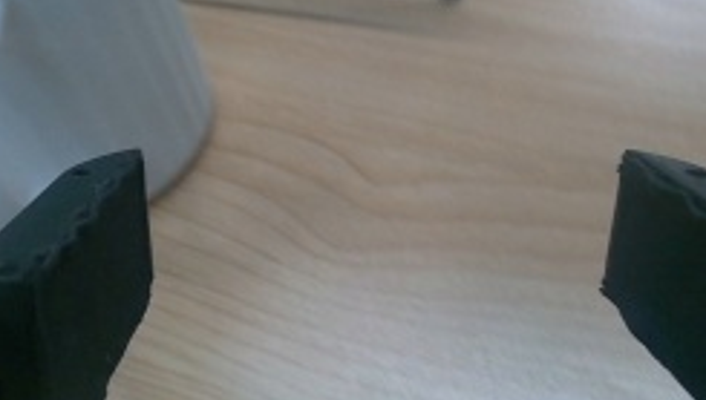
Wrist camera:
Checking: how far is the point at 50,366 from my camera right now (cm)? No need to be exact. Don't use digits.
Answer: six centimetres
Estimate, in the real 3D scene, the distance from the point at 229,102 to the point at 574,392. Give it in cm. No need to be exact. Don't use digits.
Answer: fifteen centimetres
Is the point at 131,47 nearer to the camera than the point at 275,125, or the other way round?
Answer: the point at 131,47
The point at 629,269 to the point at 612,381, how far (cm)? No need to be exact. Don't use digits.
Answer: eight centimetres
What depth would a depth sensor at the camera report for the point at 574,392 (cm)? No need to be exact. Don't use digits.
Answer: sixteen centimetres
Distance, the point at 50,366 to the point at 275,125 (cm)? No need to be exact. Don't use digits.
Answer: sixteen centimetres
